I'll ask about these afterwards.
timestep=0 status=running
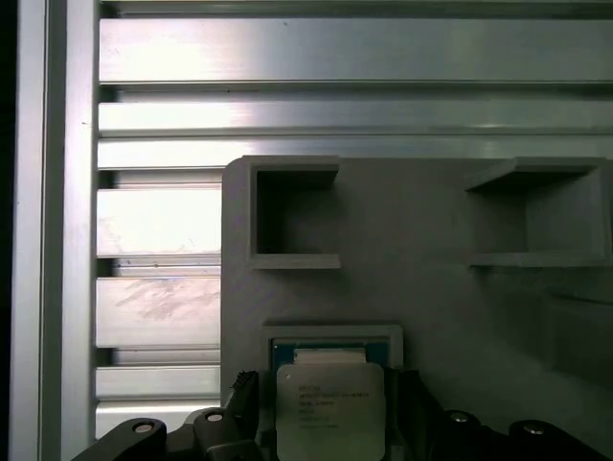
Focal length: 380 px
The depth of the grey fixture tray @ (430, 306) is 166 mm.
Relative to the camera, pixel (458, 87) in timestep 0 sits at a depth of 178 mm.
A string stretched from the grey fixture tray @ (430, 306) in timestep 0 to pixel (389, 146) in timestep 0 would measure 75 mm.
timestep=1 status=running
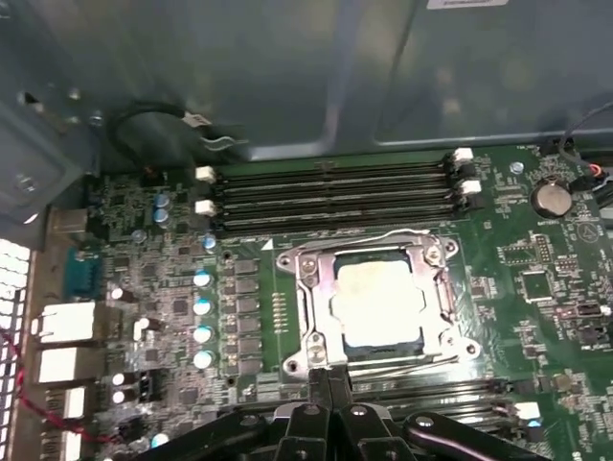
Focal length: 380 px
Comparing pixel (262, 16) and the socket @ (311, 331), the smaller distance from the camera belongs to pixel (262, 16).
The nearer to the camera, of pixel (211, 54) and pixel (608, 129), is pixel (211, 54).
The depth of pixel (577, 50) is 166 mm.
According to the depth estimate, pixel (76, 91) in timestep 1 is 160 mm from the camera.
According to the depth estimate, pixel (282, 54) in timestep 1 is 157 mm from the camera.
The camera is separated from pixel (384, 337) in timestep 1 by 195 mm.
